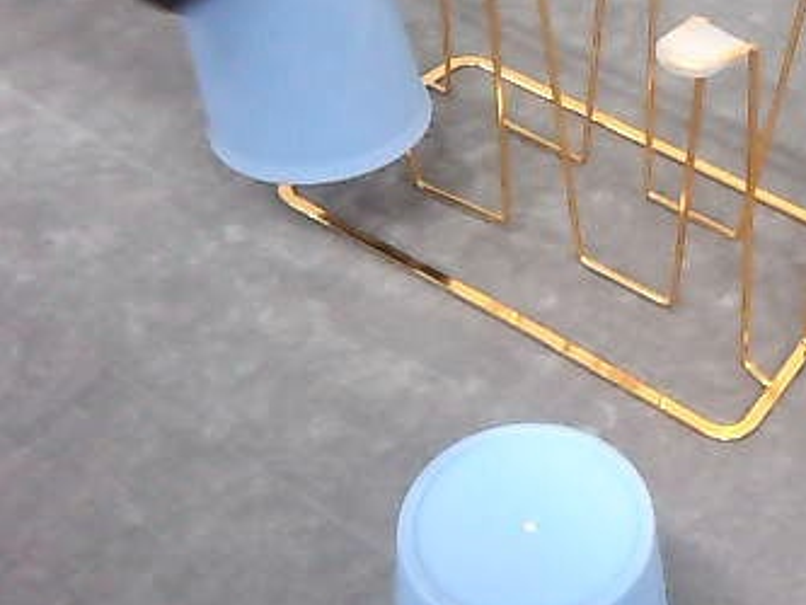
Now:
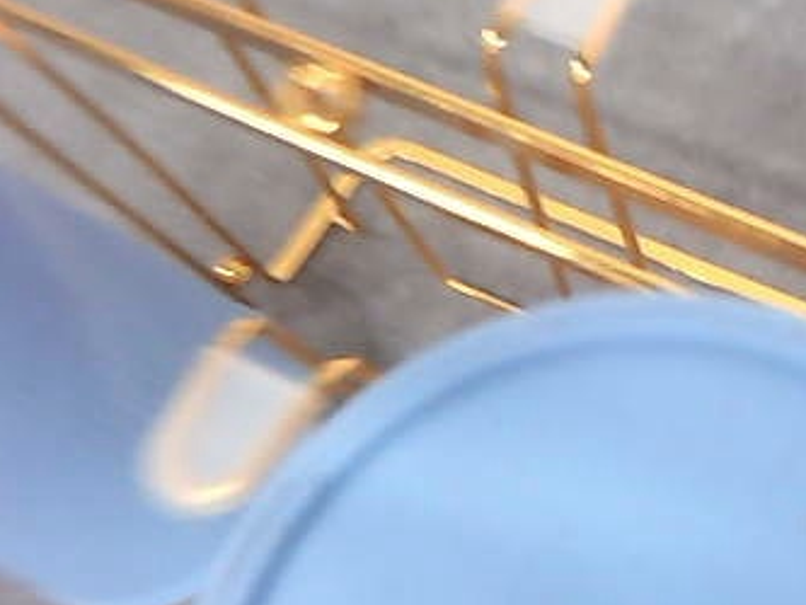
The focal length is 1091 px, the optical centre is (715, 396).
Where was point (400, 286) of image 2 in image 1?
[466, 125]
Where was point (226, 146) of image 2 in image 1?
hidden
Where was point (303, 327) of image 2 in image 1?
hidden
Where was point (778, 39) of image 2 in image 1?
hidden
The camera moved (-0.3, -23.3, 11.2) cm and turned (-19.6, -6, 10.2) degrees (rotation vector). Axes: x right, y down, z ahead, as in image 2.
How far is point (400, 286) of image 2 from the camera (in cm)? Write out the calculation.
In image 1: (466, 125)
Lens distortion: small
Without the rotation = (466, 125) rotated by (19.6, 6, -10.2) degrees = (470, -265)
Shift in y = -265 − 286 = -551 px
Pixels from centre = -265 − 396 = -661 px
Depth = (focal length × move down − pixels from centre × move ahead) / shift = (1091 × (-23.3) − (-661) × 11.2) / (-551) = (-25420.3 − (-7403.2)) / (-551) = -18017.1 / (-551) = 32.7 cm
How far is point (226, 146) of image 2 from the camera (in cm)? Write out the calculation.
In image 1: hidden, so can't triangulate
Depth ≈ 35.1 cm
